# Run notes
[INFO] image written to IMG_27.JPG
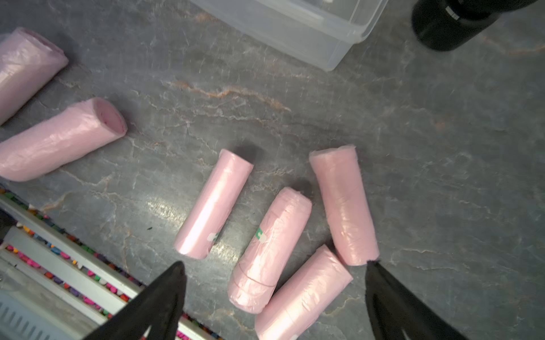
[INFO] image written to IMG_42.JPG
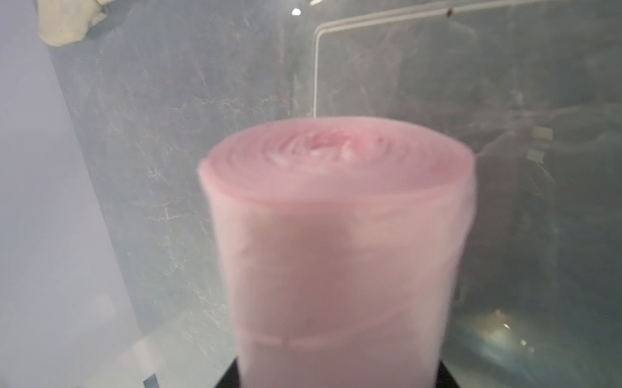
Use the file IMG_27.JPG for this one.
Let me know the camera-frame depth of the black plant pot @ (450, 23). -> approx. 0.241 m
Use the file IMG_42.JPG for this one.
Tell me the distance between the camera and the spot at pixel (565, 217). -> approx. 0.058 m
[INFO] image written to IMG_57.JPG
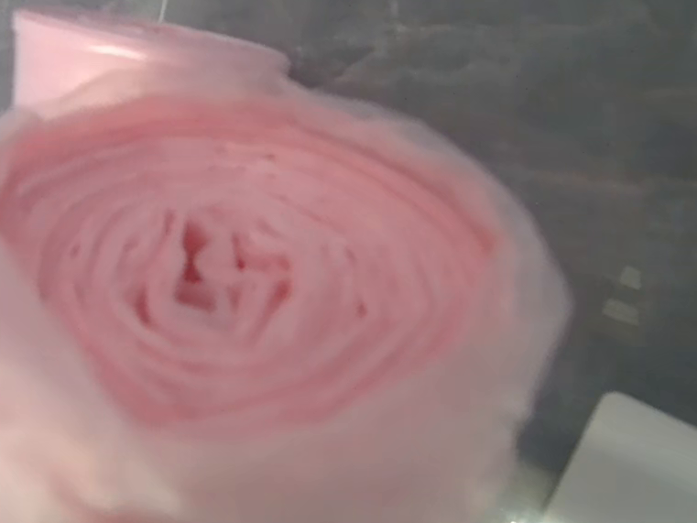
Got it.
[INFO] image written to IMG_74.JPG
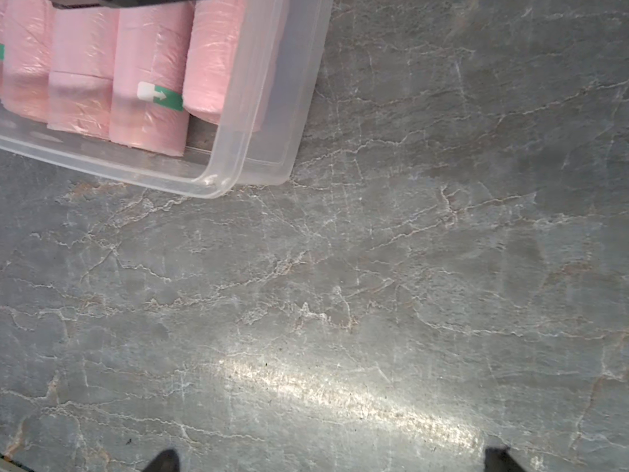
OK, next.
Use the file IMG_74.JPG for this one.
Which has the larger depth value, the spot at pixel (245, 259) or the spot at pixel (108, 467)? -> the spot at pixel (108, 467)
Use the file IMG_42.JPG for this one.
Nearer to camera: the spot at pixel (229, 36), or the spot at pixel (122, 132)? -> the spot at pixel (229, 36)
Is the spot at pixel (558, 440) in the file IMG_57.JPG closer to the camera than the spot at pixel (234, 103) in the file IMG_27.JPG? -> yes
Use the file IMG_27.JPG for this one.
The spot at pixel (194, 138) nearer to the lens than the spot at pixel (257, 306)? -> no
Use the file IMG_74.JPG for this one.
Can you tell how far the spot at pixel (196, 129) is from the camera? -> approx. 0.281 m
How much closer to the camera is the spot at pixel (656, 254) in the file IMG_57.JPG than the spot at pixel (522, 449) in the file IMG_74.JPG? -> 0.109 m
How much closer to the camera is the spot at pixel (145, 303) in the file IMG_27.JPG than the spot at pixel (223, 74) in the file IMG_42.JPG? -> 0.049 m
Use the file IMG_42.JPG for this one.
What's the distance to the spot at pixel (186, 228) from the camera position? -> approx. 0.194 m
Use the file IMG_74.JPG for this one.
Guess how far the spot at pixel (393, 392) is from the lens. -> approx. 0.236 m
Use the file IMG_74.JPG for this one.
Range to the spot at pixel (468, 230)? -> approx. 0.221 m
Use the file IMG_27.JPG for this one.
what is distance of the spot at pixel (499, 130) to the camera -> approx. 0.286 m
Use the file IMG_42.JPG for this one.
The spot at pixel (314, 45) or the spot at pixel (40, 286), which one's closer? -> the spot at pixel (314, 45)
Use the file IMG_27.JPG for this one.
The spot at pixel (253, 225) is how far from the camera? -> approx. 0.270 m
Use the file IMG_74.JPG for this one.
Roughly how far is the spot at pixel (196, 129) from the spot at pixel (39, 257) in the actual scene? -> approx. 0.184 m
